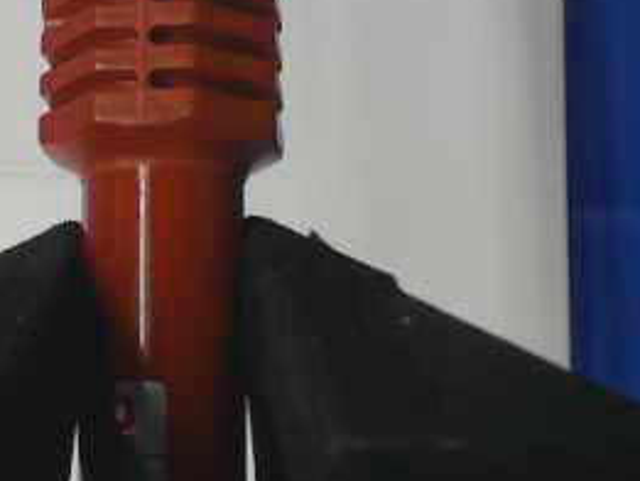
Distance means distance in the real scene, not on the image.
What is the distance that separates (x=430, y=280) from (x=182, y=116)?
0.187m

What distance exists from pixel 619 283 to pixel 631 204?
1.7 centimetres

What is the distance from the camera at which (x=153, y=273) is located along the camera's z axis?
5.83 inches

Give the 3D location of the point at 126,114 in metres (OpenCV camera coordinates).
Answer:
(-0.018, -0.012, 0.147)

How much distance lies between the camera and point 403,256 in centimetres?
32.7

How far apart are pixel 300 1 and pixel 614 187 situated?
0.252ft

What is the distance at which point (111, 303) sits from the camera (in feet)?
0.487

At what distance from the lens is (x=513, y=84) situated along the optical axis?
33.4 centimetres

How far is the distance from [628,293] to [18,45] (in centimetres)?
13.6

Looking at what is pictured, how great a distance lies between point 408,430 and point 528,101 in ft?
0.825

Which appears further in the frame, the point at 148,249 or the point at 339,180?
the point at 339,180

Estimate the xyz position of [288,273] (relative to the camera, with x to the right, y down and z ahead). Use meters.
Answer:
(-0.003, 0.003, 0.130)

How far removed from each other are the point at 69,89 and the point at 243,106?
0.056ft

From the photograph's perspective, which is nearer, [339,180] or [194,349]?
[194,349]

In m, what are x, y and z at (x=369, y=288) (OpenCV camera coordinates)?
(0.004, 0.004, 0.126)

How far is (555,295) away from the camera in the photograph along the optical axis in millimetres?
334

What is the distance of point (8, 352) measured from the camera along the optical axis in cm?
10.6

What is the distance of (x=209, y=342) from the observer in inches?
5.85

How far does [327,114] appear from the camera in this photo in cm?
32.5

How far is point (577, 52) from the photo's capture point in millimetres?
340
